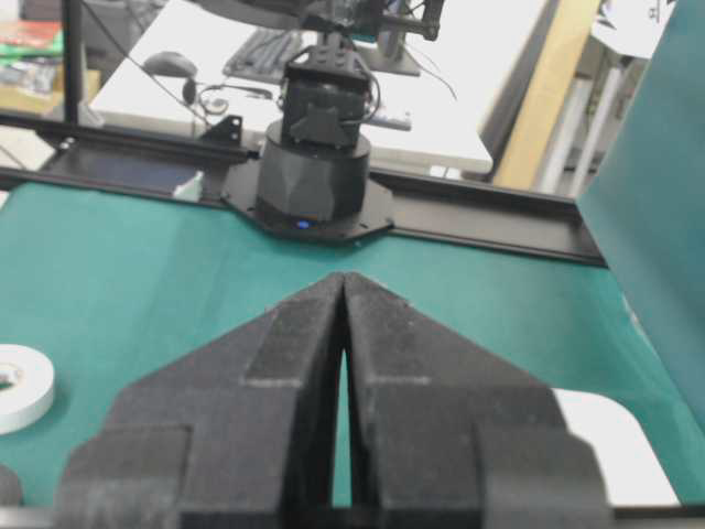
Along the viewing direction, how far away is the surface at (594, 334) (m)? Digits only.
0.724
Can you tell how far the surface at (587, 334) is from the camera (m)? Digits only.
0.722
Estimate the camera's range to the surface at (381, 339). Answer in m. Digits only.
0.109
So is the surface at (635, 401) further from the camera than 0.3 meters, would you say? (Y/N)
Y
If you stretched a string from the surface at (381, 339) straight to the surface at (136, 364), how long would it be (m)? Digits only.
0.490
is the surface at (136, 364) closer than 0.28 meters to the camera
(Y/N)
N
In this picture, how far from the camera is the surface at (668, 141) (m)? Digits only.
0.714
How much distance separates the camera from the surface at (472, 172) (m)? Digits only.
1.246
